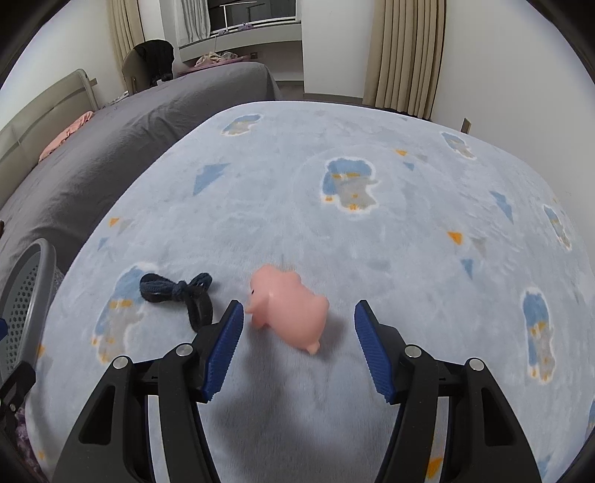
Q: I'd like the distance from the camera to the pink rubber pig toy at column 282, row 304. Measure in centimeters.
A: About 10.7 centimeters
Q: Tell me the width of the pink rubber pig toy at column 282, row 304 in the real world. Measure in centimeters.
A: About 2.9 centimeters
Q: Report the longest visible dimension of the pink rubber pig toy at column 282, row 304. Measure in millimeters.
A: About 42 millimeters
